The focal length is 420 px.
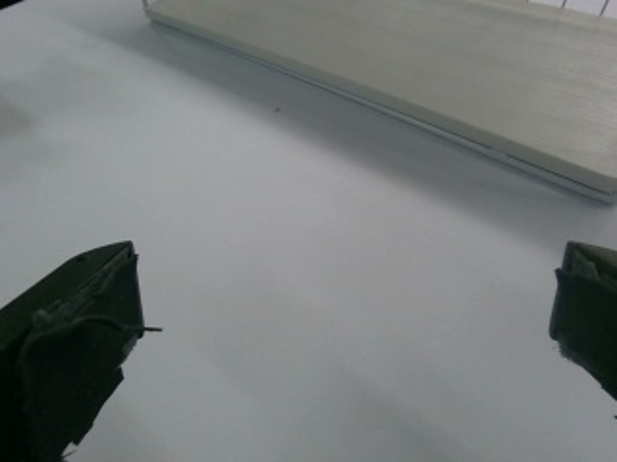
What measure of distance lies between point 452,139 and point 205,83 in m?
0.184

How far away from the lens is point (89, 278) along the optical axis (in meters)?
0.071

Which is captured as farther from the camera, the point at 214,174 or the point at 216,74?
the point at 216,74

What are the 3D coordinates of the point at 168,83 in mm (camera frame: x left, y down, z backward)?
(106, -112, -317)

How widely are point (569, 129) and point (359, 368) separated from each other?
0.165 metres

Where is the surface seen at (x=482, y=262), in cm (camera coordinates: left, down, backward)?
(-7.9, 1.4, -19.1)

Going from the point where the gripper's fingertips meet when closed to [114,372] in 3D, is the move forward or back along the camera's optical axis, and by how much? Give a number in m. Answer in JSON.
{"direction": "back", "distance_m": 0.037}

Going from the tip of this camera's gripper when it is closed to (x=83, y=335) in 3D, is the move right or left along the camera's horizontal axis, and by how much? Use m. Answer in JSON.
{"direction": "left", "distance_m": 0.045}

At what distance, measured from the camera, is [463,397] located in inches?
6.15

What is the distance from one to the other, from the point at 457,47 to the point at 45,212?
0.278 metres

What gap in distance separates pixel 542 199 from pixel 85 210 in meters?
0.247

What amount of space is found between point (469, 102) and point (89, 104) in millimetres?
266

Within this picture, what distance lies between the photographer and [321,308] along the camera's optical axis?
186 millimetres

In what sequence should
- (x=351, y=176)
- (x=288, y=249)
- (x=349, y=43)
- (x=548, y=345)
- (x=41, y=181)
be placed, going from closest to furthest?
1. (x=548, y=345)
2. (x=288, y=249)
3. (x=351, y=176)
4. (x=41, y=181)
5. (x=349, y=43)

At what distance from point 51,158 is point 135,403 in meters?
0.187

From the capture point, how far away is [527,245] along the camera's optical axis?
0.194m

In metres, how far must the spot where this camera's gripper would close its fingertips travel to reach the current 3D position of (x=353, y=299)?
0.079

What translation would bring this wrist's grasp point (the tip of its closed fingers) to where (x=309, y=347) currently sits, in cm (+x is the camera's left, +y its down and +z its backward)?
(0.8, 4.2, -6.3)

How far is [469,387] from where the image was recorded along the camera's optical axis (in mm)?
158

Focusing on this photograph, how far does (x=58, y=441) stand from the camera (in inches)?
2.43

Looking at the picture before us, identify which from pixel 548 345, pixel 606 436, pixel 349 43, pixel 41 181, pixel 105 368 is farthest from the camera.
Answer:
pixel 349 43

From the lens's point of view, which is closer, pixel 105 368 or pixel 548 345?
pixel 105 368

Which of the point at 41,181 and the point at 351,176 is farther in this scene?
the point at 41,181

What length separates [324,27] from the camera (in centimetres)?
31.3

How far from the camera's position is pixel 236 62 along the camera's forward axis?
0.324m

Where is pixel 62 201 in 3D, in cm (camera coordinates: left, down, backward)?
(14.6, -1.8, -24.7)

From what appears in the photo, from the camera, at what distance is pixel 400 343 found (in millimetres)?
172
